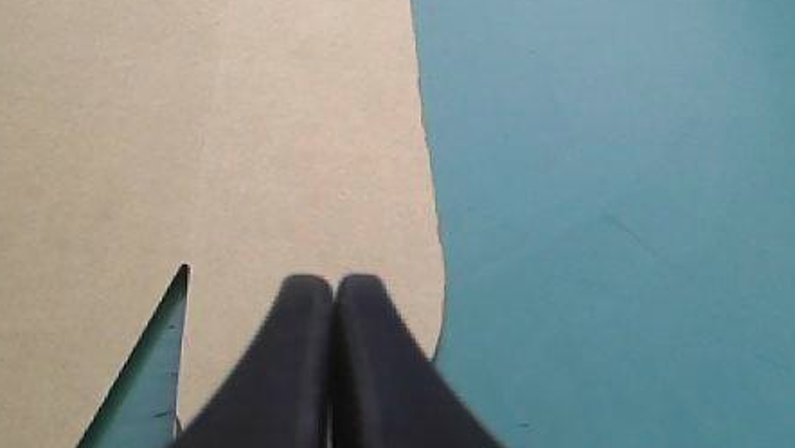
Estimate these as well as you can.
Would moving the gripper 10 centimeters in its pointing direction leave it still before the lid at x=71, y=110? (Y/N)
Y

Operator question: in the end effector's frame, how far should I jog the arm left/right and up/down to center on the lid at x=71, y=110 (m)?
0.118 meters left and 0.075 meters down

